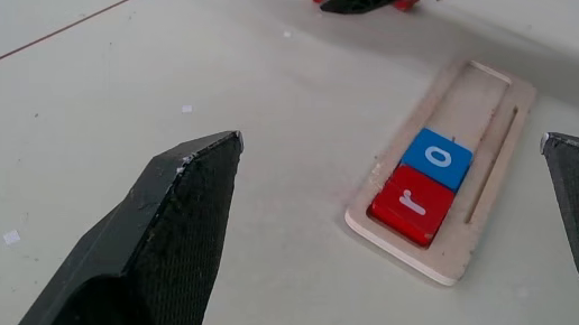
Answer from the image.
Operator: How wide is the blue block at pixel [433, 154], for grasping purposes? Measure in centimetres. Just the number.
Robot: 3.1
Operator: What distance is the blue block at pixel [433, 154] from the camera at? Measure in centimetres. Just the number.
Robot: 23.0
